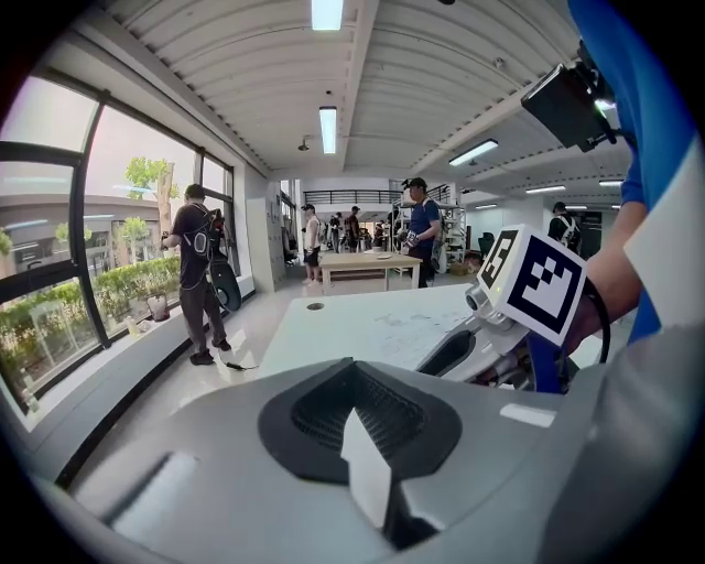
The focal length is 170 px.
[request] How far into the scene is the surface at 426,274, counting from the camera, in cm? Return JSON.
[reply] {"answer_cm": 176.0}
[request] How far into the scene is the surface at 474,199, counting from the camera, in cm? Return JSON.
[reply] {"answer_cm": 439.9}
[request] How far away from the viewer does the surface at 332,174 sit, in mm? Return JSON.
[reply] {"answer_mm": 3752}
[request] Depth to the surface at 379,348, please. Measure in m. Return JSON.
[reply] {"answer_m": 0.302}
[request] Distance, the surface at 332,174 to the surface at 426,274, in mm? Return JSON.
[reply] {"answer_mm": 3546}
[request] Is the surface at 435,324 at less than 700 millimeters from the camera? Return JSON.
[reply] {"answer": true}
